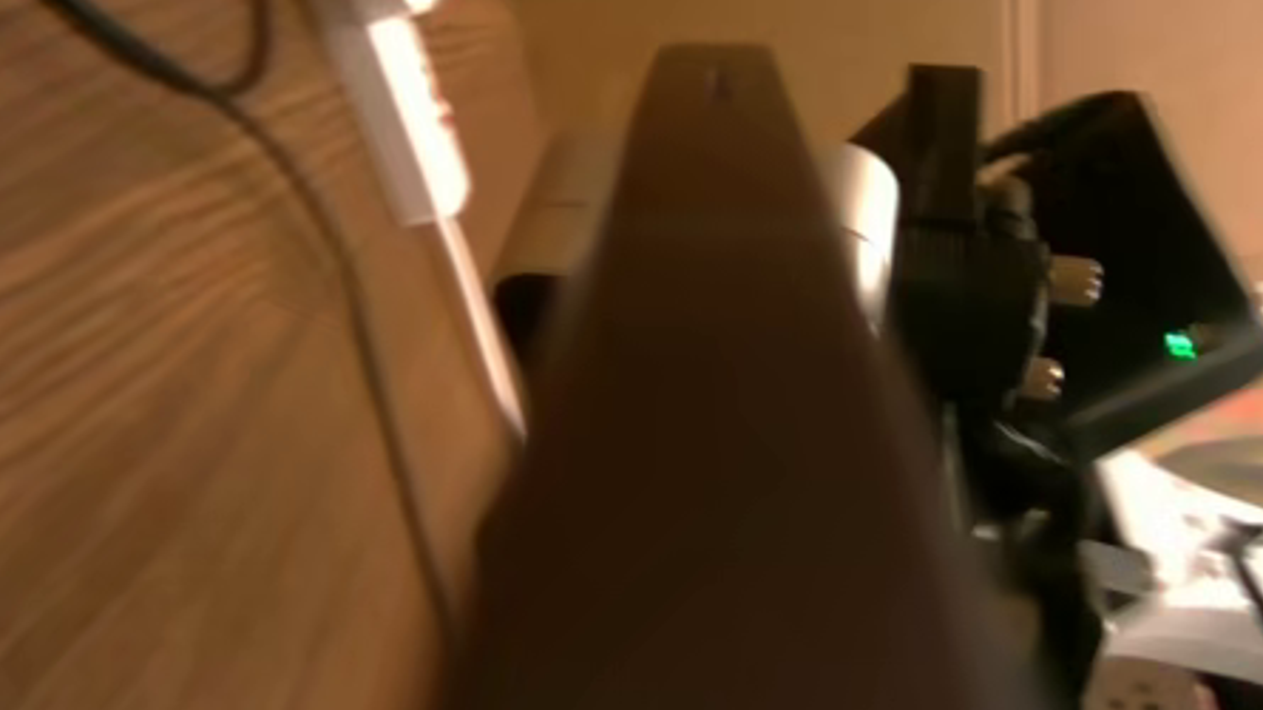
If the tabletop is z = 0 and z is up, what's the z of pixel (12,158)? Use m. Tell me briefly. Its height is 0.000 meters.
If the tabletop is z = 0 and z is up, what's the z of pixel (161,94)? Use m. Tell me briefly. Its height is 0.000 meters.
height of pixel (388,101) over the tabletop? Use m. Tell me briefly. It's 0.017 meters up.
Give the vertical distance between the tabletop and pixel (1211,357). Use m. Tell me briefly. Its height is 0.278 meters.
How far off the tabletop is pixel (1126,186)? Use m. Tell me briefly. It's 0.263 meters up.
